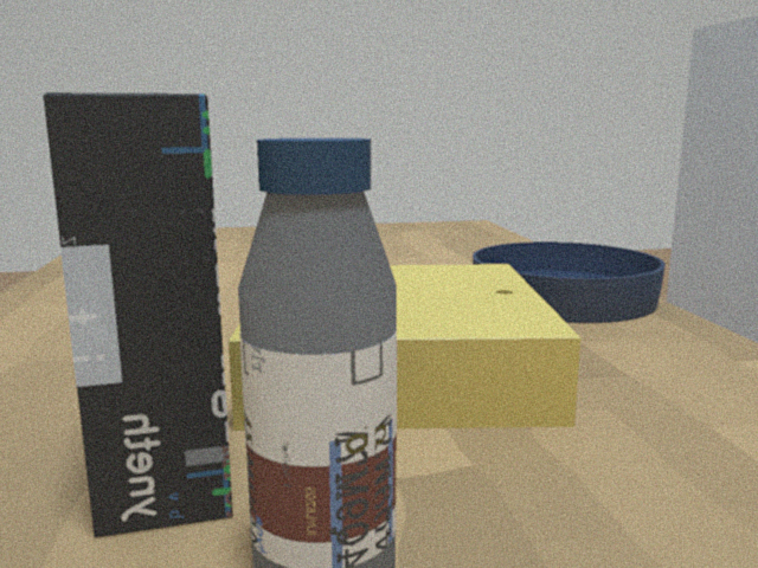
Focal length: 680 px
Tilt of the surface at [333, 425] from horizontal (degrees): 90 degrees
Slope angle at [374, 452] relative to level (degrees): 90 degrees
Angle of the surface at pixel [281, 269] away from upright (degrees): 19 degrees
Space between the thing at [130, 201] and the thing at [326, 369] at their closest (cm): 2 cm
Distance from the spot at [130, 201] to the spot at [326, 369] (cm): 8 cm
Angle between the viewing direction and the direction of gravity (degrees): 76 degrees
